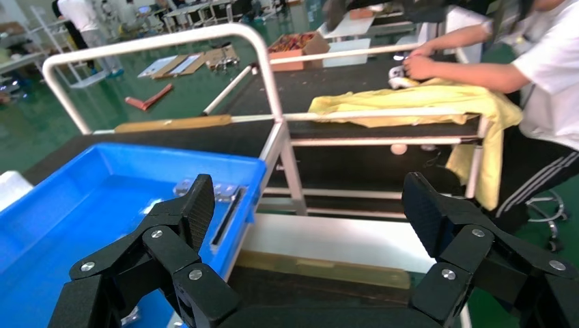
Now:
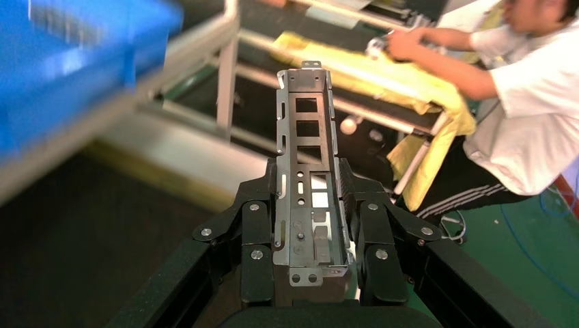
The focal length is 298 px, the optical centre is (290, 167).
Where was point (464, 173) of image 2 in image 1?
[531, 153]
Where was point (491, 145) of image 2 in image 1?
[550, 120]
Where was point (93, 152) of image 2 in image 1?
hidden
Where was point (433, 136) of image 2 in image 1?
[482, 139]
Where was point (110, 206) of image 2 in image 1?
[249, 295]
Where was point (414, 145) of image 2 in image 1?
[468, 150]
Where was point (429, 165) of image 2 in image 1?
[489, 165]
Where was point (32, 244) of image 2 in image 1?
out of view
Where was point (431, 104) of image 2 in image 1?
[467, 114]
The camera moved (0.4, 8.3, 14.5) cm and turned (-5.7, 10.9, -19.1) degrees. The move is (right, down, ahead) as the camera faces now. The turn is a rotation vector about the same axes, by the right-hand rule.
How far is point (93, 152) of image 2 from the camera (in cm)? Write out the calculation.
In image 1: hidden, so can't triangulate
Estimated depth ≈ 50.5 cm
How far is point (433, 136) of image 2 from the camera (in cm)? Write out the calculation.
In image 1: (482, 139)
Lens distortion: small
Without the rotation = (482, 139) rotated by (5.7, -10.9, 19.1) degrees = (414, 163)
Parallax in y = 163 - 136 = 27 px
Pixels from centre = 163 - 167 = -4 px
Depth = (focal length * move down - pixels from centre * move ahead) / parallax = (298 * 8.3 - (-4) * 14.5) / 27 = (2473.4 - (-58)) / 27 = 2531.4 / 27 = 93.8 cm
